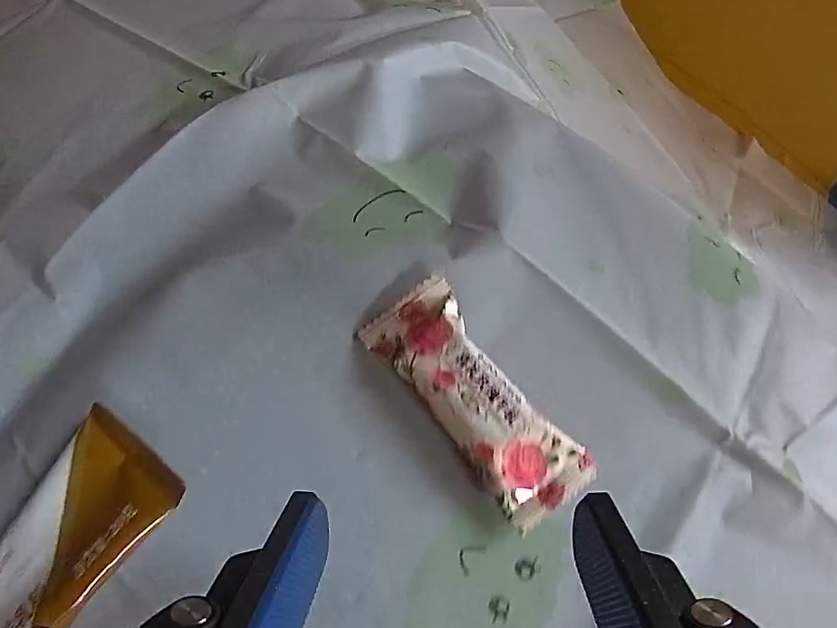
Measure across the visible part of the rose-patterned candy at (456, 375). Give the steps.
True span: about 8.3 cm
Edge pixels: (398, 304), (563, 506)
Span in the image = sqrt((563 - 398)^2 + (506 - 304)^2) = 261 px
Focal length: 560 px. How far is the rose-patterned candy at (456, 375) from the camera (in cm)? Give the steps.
Distance from the camera = focal length * true span / span in the image = 560 * 8.3 / 261 = 17.8 cm
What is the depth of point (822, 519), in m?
0.18
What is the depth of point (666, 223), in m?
0.23
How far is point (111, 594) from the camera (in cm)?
13.5
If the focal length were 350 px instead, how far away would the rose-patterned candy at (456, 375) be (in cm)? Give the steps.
Distance from the camera = focal length * true span / span in the image = 350 * 8.3 / 261 = 11.1 cm
